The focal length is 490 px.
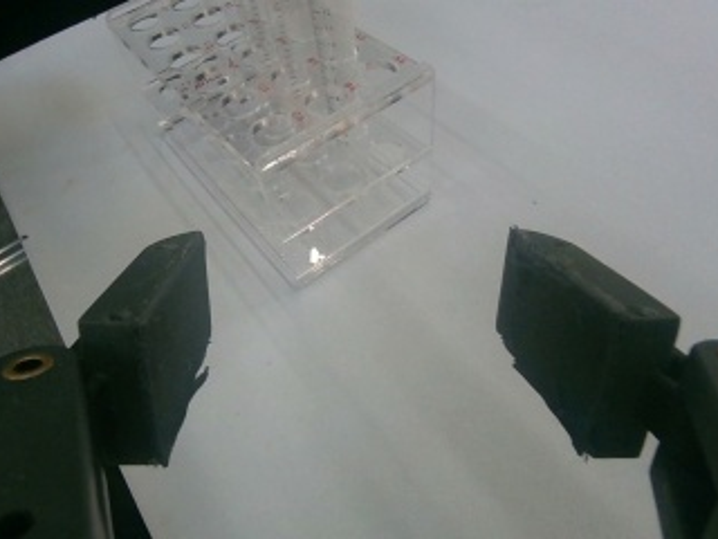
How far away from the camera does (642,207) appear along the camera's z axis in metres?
0.229

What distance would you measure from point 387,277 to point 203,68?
122 millimetres

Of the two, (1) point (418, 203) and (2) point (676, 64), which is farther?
(2) point (676, 64)

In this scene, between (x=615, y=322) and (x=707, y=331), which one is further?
(x=707, y=331)

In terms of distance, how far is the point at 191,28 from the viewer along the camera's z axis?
22.7 centimetres

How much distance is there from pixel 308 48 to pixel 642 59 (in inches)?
8.03

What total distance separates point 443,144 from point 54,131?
247mm

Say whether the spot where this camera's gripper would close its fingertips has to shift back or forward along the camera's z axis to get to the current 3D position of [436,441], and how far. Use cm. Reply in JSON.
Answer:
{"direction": "forward", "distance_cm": 6.3}

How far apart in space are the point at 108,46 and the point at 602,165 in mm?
348

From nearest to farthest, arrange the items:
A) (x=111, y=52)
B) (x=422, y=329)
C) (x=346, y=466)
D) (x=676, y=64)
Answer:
(x=346, y=466), (x=422, y=329), (x=676, y=64), (x=111, y=52)

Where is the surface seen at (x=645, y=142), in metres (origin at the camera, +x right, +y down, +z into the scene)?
(0.141, -0.063, 0.251)

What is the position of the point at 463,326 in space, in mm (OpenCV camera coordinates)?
(42, 23, 202)

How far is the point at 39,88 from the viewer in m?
0.331

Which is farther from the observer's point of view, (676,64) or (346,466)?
(676,64)

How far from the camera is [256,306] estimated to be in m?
0.215

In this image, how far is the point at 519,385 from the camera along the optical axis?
0.609ft

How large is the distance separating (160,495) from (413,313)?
12.0cm

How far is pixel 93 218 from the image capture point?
0.836 feet

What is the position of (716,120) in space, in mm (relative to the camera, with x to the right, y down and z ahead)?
(177, -74, 256)

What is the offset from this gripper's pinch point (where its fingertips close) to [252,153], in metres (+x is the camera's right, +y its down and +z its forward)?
(-0.038, -0.047, 0.058)

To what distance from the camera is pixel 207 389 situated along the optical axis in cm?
19.4

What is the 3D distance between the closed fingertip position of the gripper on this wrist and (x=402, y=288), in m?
0.103

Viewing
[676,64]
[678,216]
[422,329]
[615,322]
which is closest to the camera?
[615,322]

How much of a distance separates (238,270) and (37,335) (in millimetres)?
1033

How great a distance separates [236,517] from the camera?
16.6 centimetres

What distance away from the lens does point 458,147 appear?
0.858 ft

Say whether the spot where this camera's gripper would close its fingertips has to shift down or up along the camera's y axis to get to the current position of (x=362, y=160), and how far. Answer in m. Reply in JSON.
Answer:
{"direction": "up", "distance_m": 0.056}
